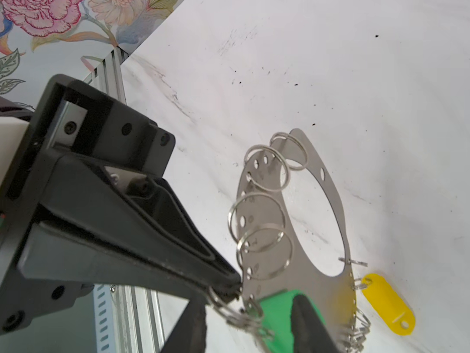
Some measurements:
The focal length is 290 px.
If the green tag near (x=275, y=305) were picked up and set down at the yellow tag near (x=393, y=311), it would have traveled across the image to the right.
the depth move for the yellow tag near (x=393, y=311) to reach the green tag near (x=275, y=305), relative to the camera, is closer
